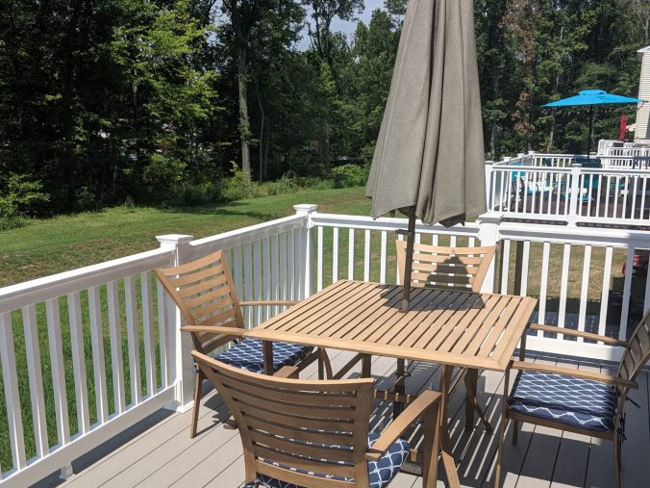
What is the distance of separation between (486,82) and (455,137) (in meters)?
34.0

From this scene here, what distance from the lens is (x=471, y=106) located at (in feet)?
9.47

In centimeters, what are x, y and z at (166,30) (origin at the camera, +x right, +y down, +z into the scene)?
(-451, -609, 1860)

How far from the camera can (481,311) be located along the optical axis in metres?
3.24

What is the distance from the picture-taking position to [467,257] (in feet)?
13.4

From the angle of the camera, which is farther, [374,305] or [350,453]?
[374,305]

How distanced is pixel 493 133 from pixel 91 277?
3361cm

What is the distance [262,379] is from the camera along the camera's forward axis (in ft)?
6.38

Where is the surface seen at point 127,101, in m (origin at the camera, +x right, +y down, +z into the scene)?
(-5.46, -3.93, 18.00)

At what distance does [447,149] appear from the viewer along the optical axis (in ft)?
9.34

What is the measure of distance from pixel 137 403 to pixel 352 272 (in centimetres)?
198

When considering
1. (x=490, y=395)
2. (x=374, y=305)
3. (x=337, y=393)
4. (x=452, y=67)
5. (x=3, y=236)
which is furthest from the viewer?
(x=3, y=236)

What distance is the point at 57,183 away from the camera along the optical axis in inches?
629

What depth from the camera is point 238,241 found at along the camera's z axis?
433 cm

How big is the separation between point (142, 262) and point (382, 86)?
1075 inches

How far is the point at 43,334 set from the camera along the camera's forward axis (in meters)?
6.23

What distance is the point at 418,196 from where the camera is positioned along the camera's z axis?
2.89 metres

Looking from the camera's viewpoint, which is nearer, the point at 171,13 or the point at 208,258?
the point at 208,258

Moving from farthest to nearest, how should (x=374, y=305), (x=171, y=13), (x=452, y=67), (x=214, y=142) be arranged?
(x=214, y=142)
(x=171, y=13)
(x=374, y=305)
(x=452, y=67)

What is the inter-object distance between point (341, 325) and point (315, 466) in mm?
956

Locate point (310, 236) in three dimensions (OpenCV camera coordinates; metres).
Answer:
(-0.12, -0.06, 5.32)

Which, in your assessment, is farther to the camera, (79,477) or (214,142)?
(214,142)

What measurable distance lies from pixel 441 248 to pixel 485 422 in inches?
50.4
